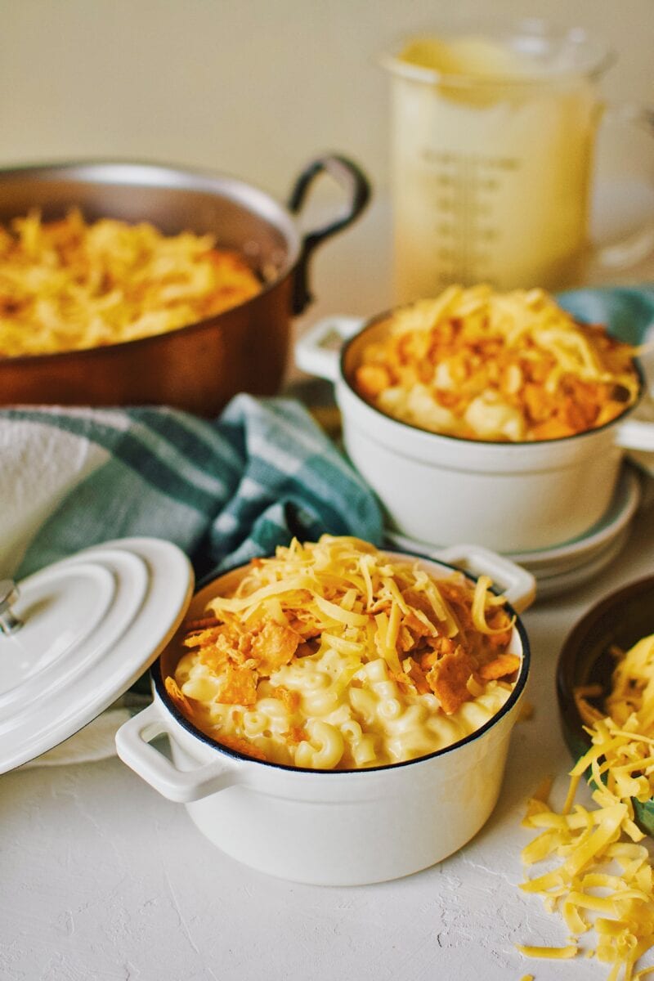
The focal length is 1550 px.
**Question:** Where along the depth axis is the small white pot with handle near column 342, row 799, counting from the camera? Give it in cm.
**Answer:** Roughly 42.7 cm.

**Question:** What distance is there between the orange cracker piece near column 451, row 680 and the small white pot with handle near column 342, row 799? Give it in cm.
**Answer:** Roughly 5.0 cm.

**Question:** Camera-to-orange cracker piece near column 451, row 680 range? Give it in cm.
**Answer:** Roughly 45.2 cm.

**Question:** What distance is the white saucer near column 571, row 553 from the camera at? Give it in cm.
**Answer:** Roughly 55.9 cm.

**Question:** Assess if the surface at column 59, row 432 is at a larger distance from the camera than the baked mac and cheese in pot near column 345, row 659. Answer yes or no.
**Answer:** Yes.

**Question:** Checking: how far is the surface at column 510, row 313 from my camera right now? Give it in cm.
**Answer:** Roughly 57.8 cm.

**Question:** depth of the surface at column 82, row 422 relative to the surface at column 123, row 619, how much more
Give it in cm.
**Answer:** Roughly 8.5 cm.

